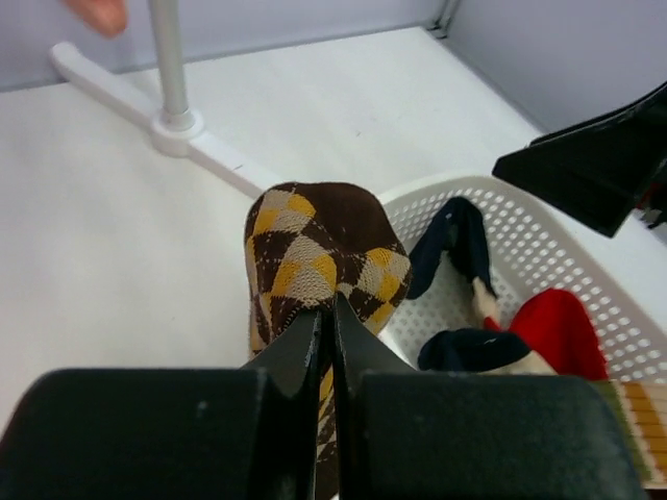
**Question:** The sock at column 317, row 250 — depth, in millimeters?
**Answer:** It's about 134 mm away.

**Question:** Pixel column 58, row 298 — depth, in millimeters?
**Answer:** It's about 341 mm away.

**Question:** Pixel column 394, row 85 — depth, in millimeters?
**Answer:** It's about 624 mm away.

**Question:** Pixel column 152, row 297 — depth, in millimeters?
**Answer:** It's about 359 mm away.

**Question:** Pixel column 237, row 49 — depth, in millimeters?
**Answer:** It's about 597 mm away.

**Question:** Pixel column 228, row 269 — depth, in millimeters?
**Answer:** It's about 390 mm away.

